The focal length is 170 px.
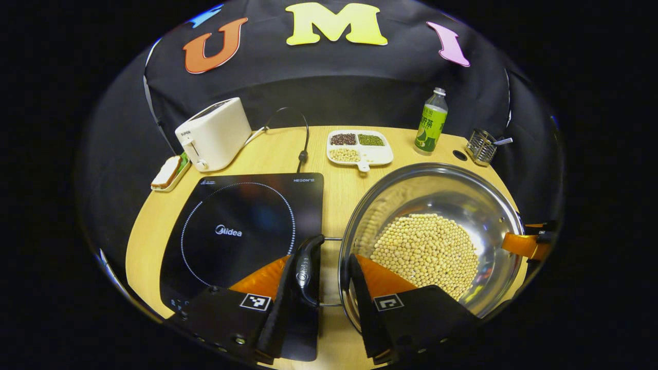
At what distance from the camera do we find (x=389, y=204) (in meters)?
0.193

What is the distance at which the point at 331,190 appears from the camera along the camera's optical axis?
30.2 centimetres

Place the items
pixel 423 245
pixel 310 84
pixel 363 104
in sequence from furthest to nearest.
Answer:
pixel 363 104 > pixel 310 84 > pixel 423 245

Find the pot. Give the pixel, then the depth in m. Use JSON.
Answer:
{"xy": [432, 236], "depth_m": 0.183}

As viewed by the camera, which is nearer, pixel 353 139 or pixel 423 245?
pixel 423 245

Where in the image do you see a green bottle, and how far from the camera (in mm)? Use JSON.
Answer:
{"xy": [431, 123], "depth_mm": 291}

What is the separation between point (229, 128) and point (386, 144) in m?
0.411

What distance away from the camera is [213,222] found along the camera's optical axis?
19.8cm

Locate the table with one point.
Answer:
[154, 216]

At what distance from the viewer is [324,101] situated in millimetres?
503

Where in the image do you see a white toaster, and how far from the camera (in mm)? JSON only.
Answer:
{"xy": [215, 134], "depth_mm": 299}

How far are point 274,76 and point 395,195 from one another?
56.3 cm

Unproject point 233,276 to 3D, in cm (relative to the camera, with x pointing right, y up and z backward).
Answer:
(-11.0, -12.0, -14.3)

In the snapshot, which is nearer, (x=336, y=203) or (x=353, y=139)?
(x=336, y=203)

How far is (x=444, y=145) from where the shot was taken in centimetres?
39.5

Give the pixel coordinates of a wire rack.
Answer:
[480,148]

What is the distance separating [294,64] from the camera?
1.279ft

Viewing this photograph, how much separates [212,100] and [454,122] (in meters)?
1.001

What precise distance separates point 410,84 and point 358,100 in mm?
218

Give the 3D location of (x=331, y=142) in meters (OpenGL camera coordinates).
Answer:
(0.011, 0.131, -0.406)

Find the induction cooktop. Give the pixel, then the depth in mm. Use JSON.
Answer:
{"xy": [241, 230], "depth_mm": 191}

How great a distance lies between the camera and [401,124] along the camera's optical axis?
55.8 cm

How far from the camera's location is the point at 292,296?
8.8 centimetres
